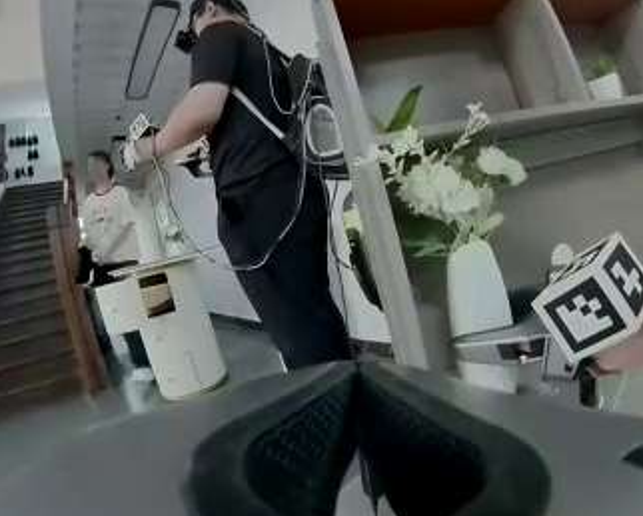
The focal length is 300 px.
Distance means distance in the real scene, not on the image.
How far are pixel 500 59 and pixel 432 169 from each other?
30.9 centimetres

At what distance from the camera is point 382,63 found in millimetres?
391

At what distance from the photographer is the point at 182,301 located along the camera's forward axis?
4.750ft

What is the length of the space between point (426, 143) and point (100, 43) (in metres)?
2.620

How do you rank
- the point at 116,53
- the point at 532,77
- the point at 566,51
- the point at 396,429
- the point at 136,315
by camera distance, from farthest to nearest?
1. the point at 116,53
2. the point at 136,315
3. the point at 532,77
4. the point at 566,51
5. the point at 396,429

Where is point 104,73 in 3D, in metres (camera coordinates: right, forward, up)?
(-1.856, 1.962, 1.471)

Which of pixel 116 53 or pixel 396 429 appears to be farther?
pixel 116 53

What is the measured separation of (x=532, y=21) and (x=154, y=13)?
1936 millimetres

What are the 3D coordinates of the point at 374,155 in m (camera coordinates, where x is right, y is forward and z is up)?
(0.050, 0.272, 0.098)

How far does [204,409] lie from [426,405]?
62mm

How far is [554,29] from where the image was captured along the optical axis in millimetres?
263

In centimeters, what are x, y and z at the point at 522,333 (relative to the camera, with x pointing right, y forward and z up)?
(17.3, 23.1, -7.0)

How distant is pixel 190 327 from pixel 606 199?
163.3 centimetres

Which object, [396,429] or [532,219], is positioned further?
[532,219]

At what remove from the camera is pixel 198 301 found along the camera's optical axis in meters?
1.535

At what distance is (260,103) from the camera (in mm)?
630

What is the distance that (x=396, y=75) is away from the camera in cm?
39.3

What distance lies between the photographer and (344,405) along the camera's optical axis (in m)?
0.102

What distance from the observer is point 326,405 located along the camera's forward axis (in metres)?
0.093

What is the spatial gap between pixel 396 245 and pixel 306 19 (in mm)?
1501

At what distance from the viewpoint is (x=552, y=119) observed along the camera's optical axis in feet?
0.960

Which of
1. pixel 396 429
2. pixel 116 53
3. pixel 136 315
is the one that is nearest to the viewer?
pixel 396 429

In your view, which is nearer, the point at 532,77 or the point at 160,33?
the point at 532,77
